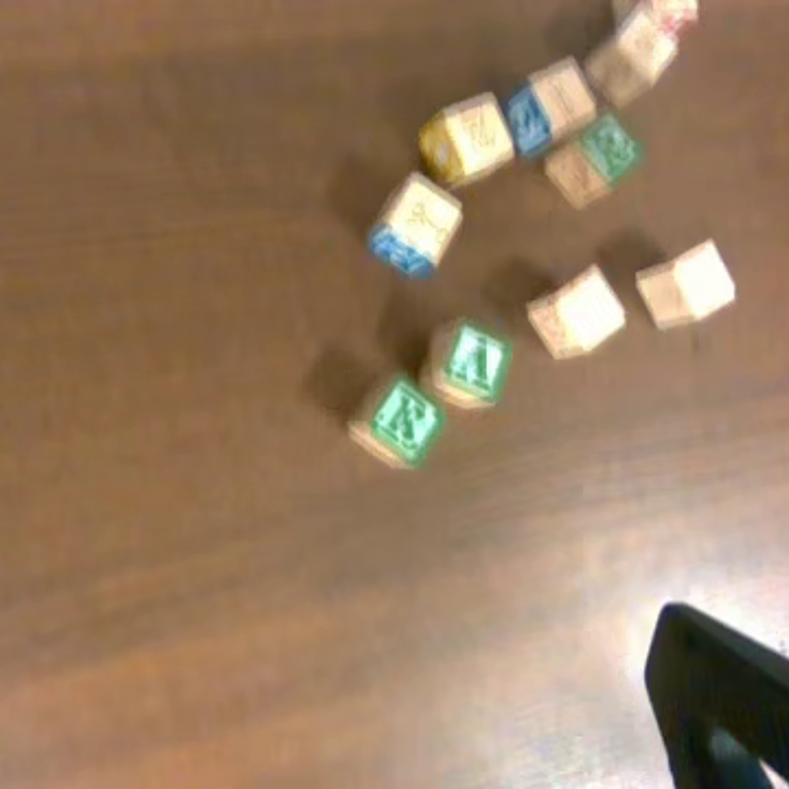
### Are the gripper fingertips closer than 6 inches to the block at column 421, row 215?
No

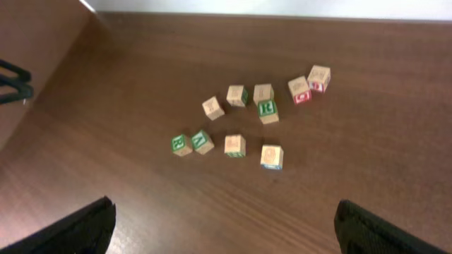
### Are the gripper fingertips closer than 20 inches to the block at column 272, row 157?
Yes

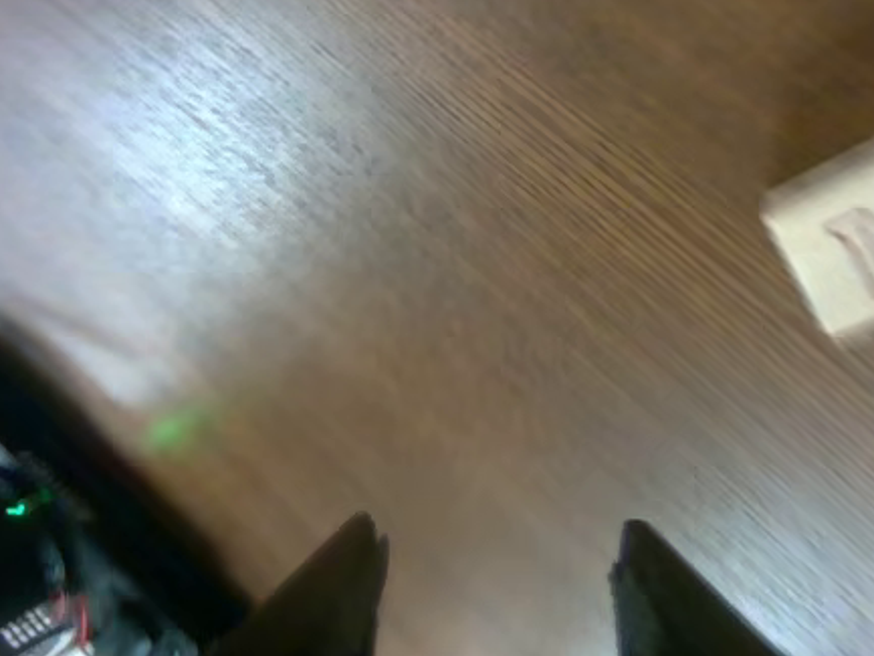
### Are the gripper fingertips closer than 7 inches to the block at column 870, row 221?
Yes

